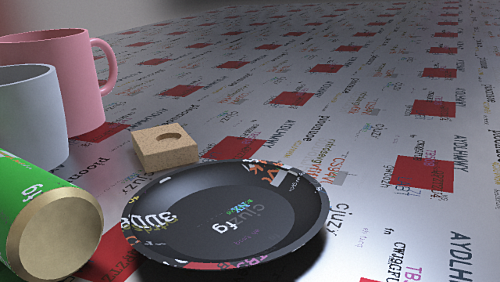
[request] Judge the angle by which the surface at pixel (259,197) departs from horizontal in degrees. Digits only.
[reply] 0
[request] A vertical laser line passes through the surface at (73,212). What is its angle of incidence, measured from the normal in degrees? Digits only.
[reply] 90
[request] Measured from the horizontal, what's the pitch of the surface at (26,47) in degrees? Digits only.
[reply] 90
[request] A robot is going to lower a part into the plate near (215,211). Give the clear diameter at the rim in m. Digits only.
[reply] 0.121
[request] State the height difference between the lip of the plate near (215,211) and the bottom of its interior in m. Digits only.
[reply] 0.011
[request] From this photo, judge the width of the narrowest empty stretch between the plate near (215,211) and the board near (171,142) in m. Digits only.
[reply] 0.035
